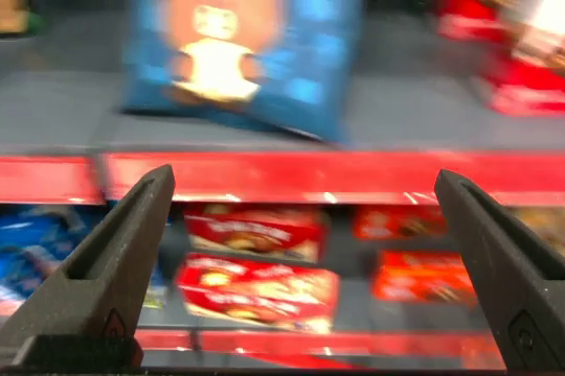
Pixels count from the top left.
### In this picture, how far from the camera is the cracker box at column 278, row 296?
The cracker box at column 278, row 296 sits about 49.2 cm away.

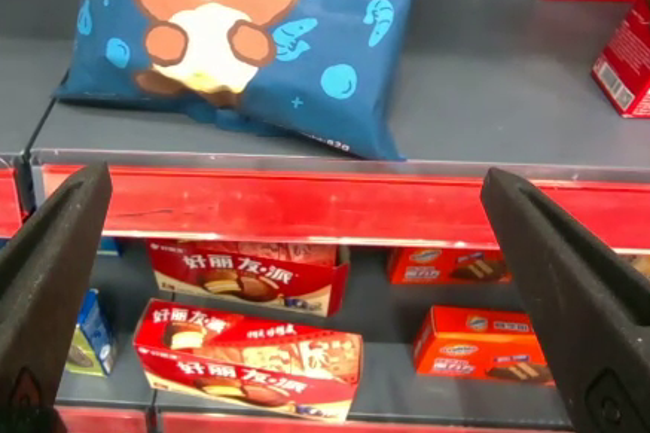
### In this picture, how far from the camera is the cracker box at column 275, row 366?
The cracker box at column 275, row 366 sits about 47.9 cm away.

